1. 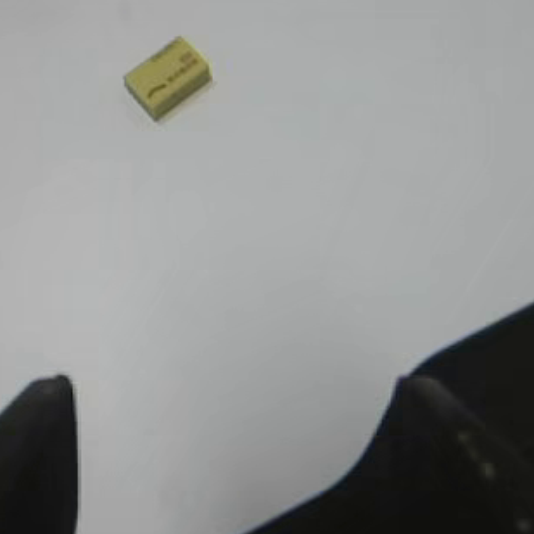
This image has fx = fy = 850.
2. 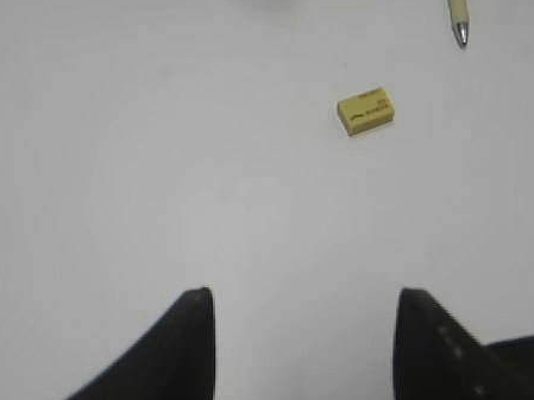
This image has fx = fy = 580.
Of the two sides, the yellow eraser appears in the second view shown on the right.
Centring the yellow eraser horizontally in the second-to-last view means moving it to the right.
